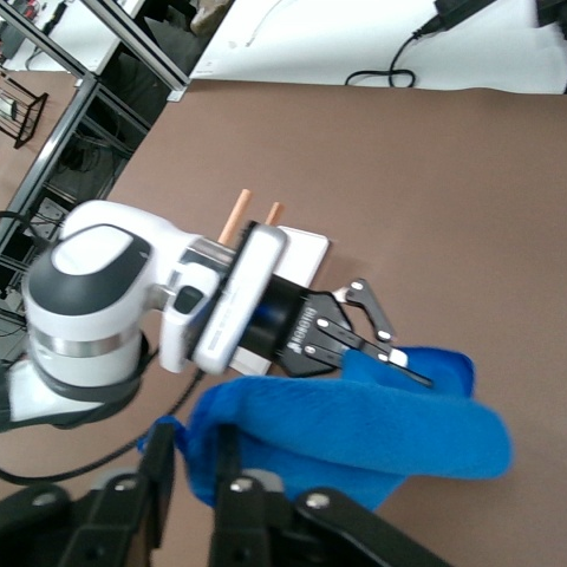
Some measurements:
Input: How far ahead along the tool axis is the blue cloth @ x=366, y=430 from the TCP?
Output: 0.8 cm.
Input: left or right of the gripper, the blue cloth?
A) right B) left
Output: A
